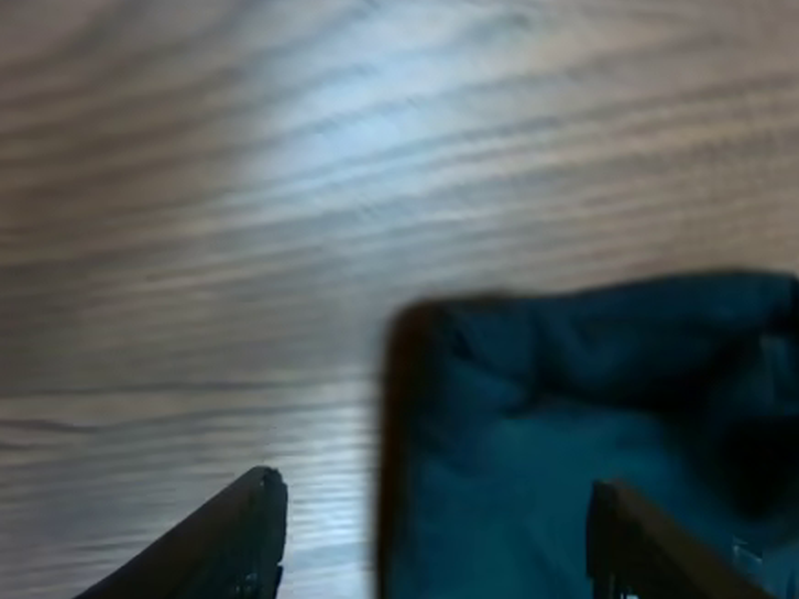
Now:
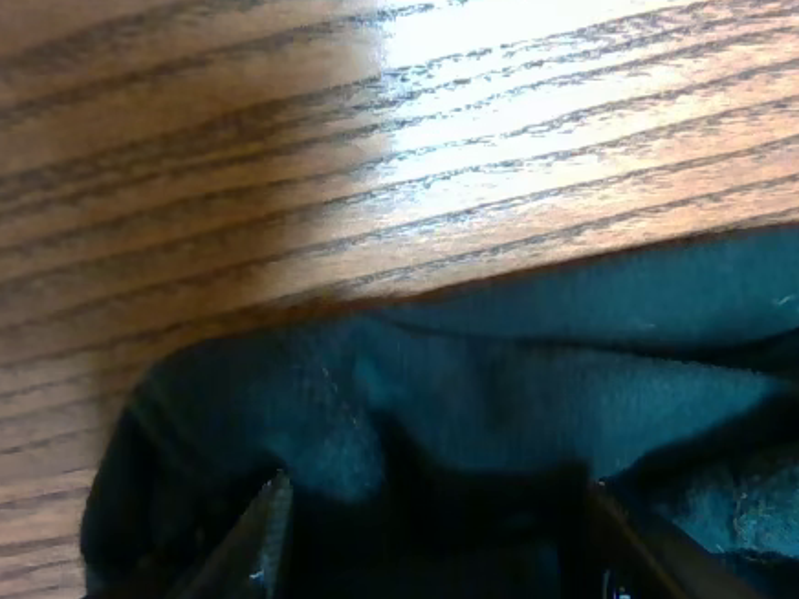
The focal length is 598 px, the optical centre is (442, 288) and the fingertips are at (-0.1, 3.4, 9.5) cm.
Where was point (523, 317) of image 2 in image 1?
[596, 308]
